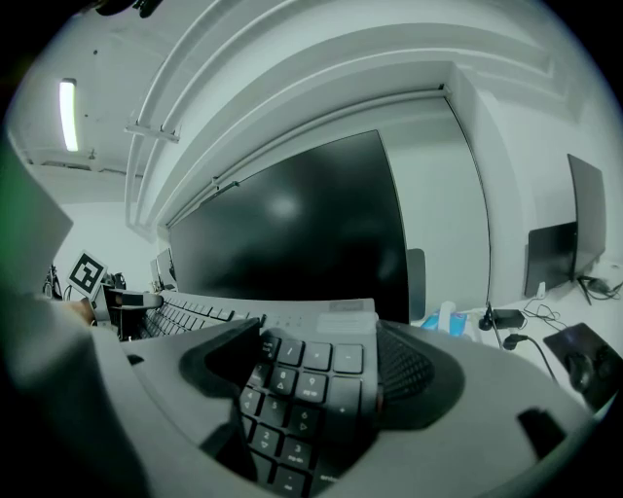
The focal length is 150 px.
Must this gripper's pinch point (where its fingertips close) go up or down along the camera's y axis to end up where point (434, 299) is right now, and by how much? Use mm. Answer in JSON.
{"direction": "down", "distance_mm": 195}

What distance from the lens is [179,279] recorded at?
0.323 m

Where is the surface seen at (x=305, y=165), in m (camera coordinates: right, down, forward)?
(-0.010, -0.100, 0.165)

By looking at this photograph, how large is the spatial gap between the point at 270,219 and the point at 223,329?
148 millimetres

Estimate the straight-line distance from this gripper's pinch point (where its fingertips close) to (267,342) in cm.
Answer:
3.4

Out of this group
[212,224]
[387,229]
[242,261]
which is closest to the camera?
[387,229]

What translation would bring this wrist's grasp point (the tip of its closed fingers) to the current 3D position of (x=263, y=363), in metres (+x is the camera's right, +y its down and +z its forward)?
(-0.024, 0.017, -0.033)

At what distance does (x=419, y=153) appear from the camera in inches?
21.33

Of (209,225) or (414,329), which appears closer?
(414,329)

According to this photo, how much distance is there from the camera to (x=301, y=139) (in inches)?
30.83

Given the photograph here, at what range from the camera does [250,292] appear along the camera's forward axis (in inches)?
8.26

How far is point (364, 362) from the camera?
0.208 feet

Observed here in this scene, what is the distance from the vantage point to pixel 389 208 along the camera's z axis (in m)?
0.135

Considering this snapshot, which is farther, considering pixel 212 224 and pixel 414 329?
pixel 212 224

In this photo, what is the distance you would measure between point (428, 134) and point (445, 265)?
641 mm

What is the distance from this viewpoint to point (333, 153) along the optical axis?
151mm

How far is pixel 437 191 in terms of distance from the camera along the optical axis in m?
0.533

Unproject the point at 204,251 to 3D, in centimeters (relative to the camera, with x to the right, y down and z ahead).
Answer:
(-21.6, 0.7, 25.3)

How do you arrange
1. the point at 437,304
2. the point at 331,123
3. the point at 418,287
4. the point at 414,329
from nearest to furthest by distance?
1. the point at 414,329
2. the point at 418,287
3. the point at 437,304
4. the point at 331,123

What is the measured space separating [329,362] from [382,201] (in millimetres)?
142

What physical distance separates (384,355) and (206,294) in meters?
0.333

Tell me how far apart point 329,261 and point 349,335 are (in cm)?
9.1

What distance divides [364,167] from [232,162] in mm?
1258

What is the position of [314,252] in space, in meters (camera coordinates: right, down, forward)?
(0.001, 0.005, 0.166)

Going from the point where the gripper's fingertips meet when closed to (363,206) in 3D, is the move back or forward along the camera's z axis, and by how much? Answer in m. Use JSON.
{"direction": "forward", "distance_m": 0.038}

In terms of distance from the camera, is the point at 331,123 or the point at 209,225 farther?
the point at 331,123

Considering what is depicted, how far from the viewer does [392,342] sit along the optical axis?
0.199 feet
